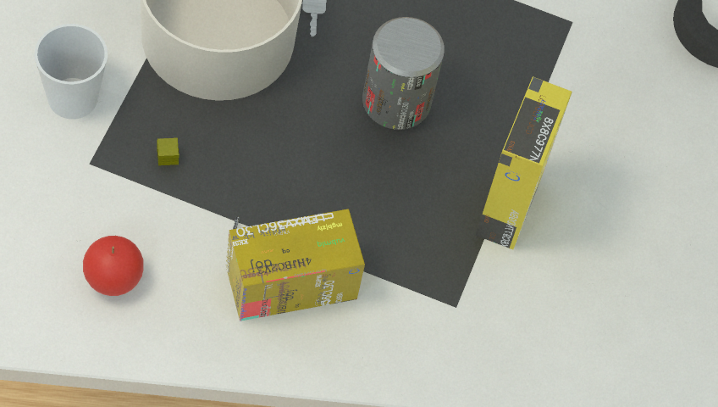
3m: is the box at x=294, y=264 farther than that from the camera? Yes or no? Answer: No
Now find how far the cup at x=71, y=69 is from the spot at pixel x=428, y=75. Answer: About 0.38m
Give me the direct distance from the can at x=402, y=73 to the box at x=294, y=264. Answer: About 0.24m
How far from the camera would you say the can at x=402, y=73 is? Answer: About 2.05m
